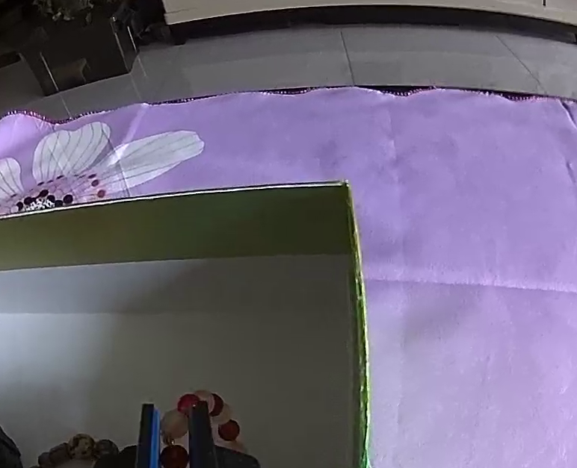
**Depth to the spot at x=147, y=10, please. (Unit: metres) Answer in a sentence.**
Relative to the camera, the spot at x=147, y=10 sits at a depth of 1.60 metres.

**What's the spatial distance between the spot at x=147, y=10 and the spot at x=337, y=66? (Unit: metres) Answer in a sentence.**
As the crow flies, the spot at x=147, y=10 to the spot at x=337, y=66 is 0.80 metres.

**Would you say the spot at x=397, y=396 is behind the spot at x=91, y=88, depth-wise, from the camera's view?**
no

**What is the direct line distance between the spot at x=91, y=88 and the spot at x=475, y=78? (Unit: metres) Answer in a sentence.**
As the crow flies, the spot at x=91, y=88 to the spot at x=475, y=78 is 1.30 metres.

**farther from camera: the spot at x=384, y=39 or the spot at x=475, y=78? Answer in a sentence.**
Of the spot at x=384, y=39 and the spot at x=475, y=78, the one sitting further away is the spot at x=384, y=39.

**Please estimate how far the spot at x=384, y=39 lies from the spot at x=397, y=396. (Unit: metres) Answer in a sentence.**
The spot at x=384, y=39 and the spot at x=397, y=396 are 1.55 metres apart.

